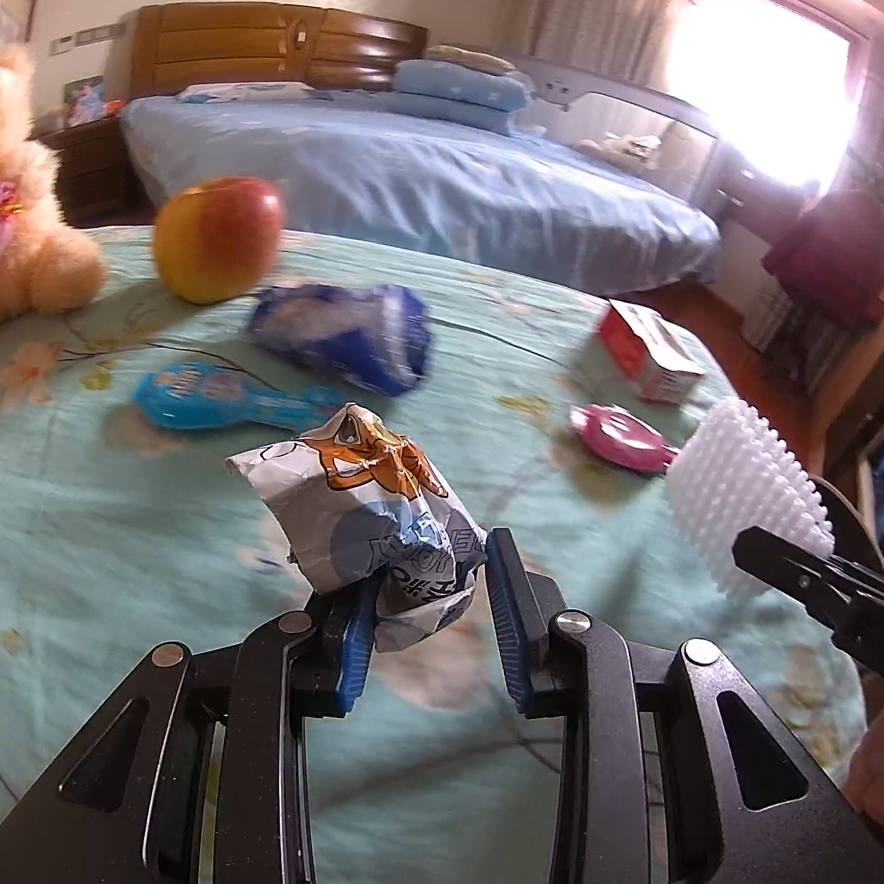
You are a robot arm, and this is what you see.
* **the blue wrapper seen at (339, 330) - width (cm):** 4.4
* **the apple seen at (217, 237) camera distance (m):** 0.214
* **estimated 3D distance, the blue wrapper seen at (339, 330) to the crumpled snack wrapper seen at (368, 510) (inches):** 5.3
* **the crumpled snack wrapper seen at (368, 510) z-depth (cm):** 8.4
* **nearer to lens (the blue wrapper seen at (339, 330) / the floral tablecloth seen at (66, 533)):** floral tablecloth
